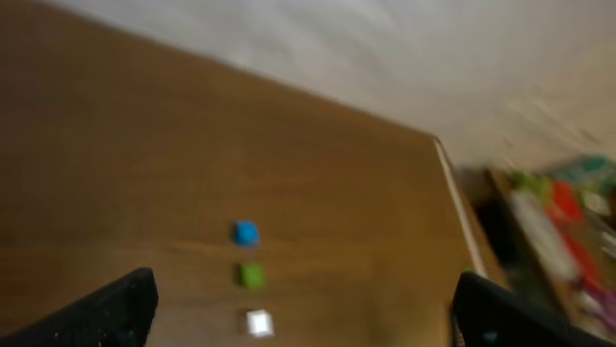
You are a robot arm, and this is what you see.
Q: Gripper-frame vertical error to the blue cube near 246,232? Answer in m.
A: down by 0.202
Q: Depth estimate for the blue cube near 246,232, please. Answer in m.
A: 0.453
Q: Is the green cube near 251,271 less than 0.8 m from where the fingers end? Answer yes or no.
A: yes
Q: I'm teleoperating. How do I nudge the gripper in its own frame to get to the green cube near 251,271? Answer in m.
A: left by 0.076; down by 0.234; forward by 0.250
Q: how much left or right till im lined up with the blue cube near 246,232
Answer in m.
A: left by 0.089
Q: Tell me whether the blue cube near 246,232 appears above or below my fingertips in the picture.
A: above
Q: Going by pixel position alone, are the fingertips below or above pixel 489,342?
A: above
